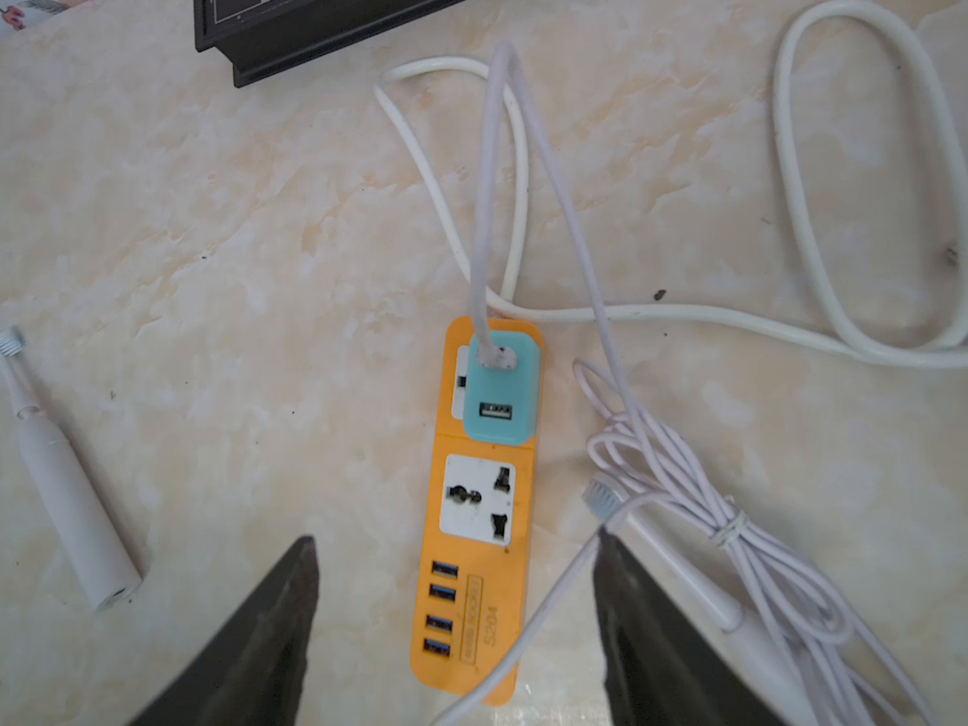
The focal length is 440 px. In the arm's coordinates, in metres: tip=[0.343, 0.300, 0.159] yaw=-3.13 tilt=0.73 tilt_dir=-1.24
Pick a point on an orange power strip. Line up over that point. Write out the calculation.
Orange power strip: pixel (477, 517)
Going straight down, the gripper lands at: (524, 491)
Offset right in the image ~ -0.022 m
Offset up in the image ~ -0.012 m
Image right, in the arm's axes = (cos(yaw), sin(yaw)) = (cos(-3.13), sin(-3.13)) = (-1.000, -0.012)
Image up, in the arm's axes = (-sin(yaw), cos(yaw)) = (0.012, -1.000)
Move = offset right * image right + offset up * image up = -0.022 * (-1.000, -0.012) + (-0.012) * (0.012, -1.000) = (0.022, 0.012) m
New position = tip + move = (0.343, 0.300) + (0.022, 0.012) = (0.365, 0.312) m
Distance to move = sqrt(0.022**2 + 0.012**2) = 0.025 m
Lined up before the move (within 0.02 m)? 0.025 >= 0.02, so no
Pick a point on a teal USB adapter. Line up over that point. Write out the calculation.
Teal USB adapter: pixel (501, 390)
Going straight down, the gripper lands at: (524, 491)
Offset right in the image ~ -0.003 m
Offset up in the image ~ 0.040 m
Image right, in the arm's axes = (cos(yaw), sin(yaw)) = (cos(-3.13), sin(-3.13)) = (-1.000, -0.012)
Image up, in the arm's axes = (-sin(yaw), cos(yaw)) = (0.012, -1.000)
Move = offset right * image right + offset up * image up = -0.003 * (-1.000, -0.012) + 0.040 * (0.012, -1.000) = (0.003, -0.040) m
New position = tip + move = (0.343, 0.300) + (0.003, -0.040) = (0.346, 0.260) m
Distance to move = sqrt(0.003**2 + (-0.040)**2) = 0.040 m
Lined up before the move (within 0.02 m)? 0.040 >= 0.02, so no
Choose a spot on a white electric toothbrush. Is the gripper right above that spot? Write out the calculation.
White electric toothbrush: pixel (65, 490)
Going straight down, the gripper lands at: (524, 491)
Offset right in the image ~ -0.289 m
Offset up in the image ~ -0.013 m
Image right, in the arm's axes = (cos(yaw), sin(yaw)) = (cos(-3.13), sin(-3.13)) = (-1.000, -0.012)
Image up, in the arm's axes = (-sin(yaw), cos(yaw)) = (0.012, -1.000)
Move = offset right * image right + offset up * image up = -0.289 * (-1.000, -0.012) + (-0.013) * (0.012, -1.000) = (0.289, 0.016) m
New position = tip + move = (0.343, 0.300) + (0.289, 0.016) = (0.632, 0.316) m
Distance to move = sqrt(0.289**2 + 0.016**2) = 0.289 m
Lined up (within 0.02 m)? 0.289 >= 0.02, so no
